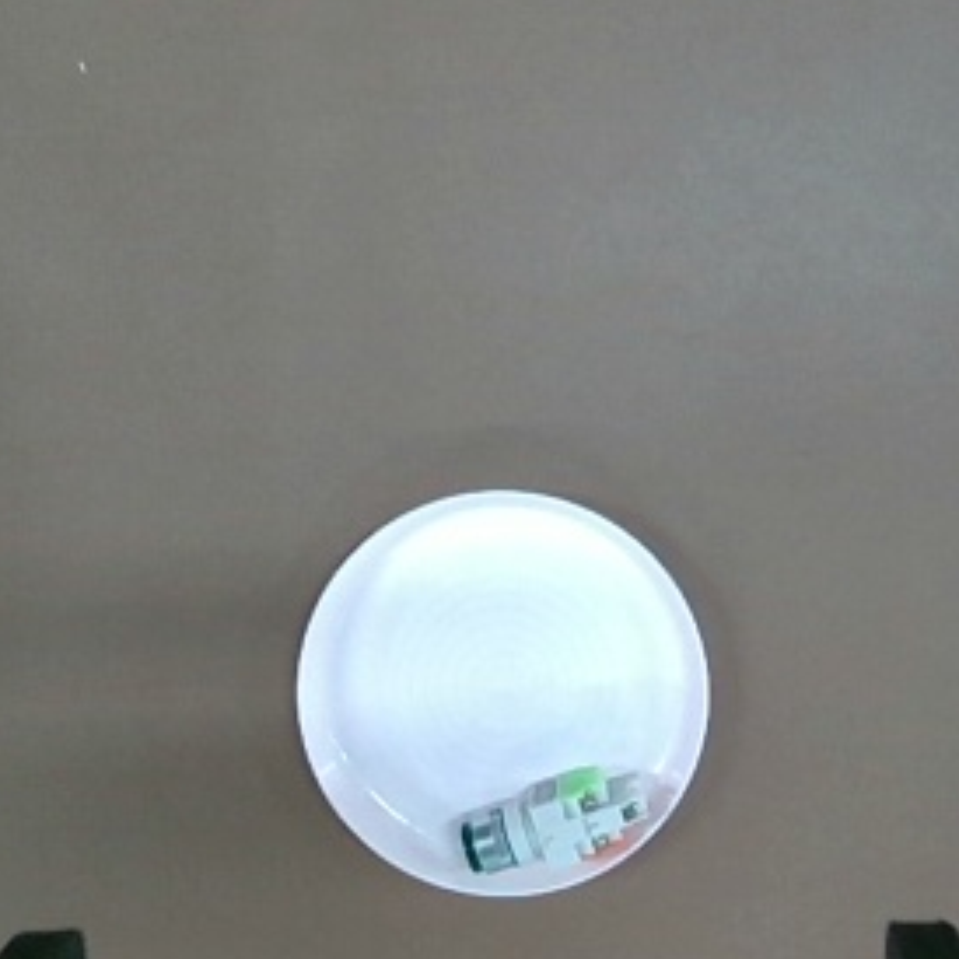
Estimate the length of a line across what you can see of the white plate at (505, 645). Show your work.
Physical span ≈ 18.3 cm
Opposite edges: (299, 693), (705, 693)
Span in pixels = 705 − 299 = 406 px
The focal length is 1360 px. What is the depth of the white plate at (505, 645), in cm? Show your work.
Depth = focal length × physical span ÷ span in pixels = 1360 × 18.3 ÷ 406 = 61.3 cm
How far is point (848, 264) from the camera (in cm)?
60.8
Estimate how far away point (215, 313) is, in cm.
61.2
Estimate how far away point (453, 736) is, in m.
0.623
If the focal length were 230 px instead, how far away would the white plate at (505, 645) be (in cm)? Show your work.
Depth = focal length × physical span ÷ span in pixels = 230 × 18.3 ÷ 406 = 10.4 cm
